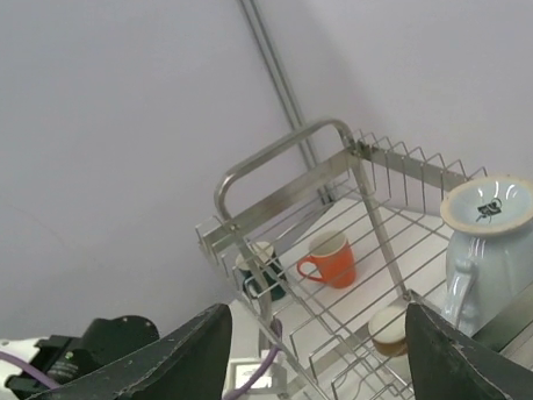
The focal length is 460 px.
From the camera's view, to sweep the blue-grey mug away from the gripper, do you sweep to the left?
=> no
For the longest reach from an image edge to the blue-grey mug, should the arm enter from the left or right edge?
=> left
